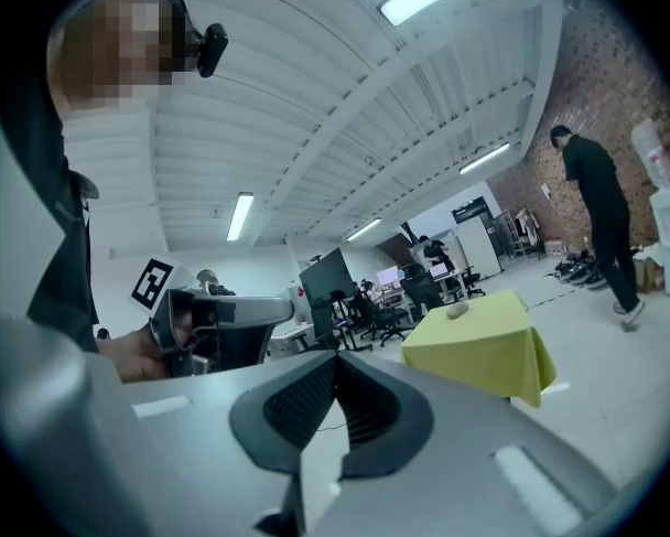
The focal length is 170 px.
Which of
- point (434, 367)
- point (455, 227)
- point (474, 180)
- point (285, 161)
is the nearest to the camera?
point (434, 367)

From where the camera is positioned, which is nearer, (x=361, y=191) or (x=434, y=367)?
(x=434, y=367)

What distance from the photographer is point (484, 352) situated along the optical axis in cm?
46.9

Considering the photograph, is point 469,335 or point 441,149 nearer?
point 469,335

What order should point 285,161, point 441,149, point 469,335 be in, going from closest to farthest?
1. point 469,335
2. point 285,161
3. point 441,149

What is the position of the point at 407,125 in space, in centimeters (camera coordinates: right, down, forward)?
(99.0, -201.3, 177.2)

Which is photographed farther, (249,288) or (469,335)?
(249,288)

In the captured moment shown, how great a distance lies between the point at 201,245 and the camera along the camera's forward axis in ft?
9.489

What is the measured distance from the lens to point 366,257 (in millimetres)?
5565

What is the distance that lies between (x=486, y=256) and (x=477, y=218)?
45.23 inches

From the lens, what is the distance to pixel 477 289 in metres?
2.911

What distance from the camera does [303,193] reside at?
279.6 cm

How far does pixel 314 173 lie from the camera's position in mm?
2379

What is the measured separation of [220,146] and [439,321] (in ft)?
8.363

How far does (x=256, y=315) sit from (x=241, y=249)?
385.4 centimetres

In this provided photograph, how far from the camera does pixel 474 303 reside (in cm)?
85.8

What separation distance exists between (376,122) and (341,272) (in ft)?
6.840

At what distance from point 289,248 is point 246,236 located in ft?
3.482

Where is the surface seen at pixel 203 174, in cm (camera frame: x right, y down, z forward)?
(-164.1, -116.2, 159.5)

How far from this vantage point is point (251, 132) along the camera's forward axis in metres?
1.379

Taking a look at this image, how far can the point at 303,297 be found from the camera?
10.568ft

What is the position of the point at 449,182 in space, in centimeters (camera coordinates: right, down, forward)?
(287.7, -220.2, 341.3)

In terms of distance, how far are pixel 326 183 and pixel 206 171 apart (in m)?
1.848
